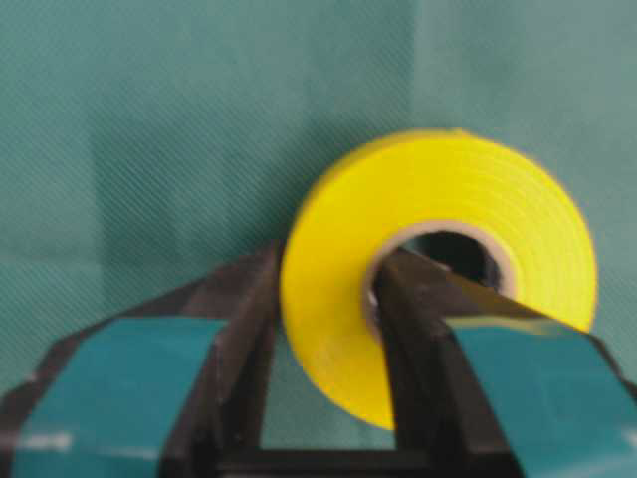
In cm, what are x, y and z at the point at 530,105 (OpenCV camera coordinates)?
(5.5, -3.3, 15.8)

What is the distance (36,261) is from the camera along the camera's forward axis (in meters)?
0.157

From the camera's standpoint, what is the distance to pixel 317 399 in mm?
173

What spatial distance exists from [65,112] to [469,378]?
113mm

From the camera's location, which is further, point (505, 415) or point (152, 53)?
point (152, 53)

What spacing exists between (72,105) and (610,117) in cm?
13.3

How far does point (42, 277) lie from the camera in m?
0.159

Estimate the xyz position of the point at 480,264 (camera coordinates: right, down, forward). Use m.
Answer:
(0.043, 0.007, 0.157)

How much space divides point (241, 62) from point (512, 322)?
88 mm

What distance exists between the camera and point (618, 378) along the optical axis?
0.087 meters

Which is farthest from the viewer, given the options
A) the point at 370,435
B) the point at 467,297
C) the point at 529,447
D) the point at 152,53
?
the point at 370,435

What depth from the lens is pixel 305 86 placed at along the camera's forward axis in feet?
0.501

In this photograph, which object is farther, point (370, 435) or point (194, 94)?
point (370, 435)

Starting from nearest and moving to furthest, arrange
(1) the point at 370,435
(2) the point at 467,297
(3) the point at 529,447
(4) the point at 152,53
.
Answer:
1. (3) the point at 529,447
2. (2) the point at 467,297
3. (4) the point at 152,53
4. (1) the point at 370,435

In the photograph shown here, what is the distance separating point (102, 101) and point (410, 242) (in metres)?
0.082

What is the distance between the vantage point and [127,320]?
10.7 centimetres

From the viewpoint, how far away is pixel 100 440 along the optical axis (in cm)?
9.0

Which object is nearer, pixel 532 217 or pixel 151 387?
pixel 151 387

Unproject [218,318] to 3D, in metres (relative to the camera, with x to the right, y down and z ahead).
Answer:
(-0.016, 0.014, 0.109)

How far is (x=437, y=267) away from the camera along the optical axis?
136 millimetres

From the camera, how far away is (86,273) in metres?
0.159

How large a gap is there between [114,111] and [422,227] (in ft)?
0.254

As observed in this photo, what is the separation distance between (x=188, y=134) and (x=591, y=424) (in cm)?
10.8
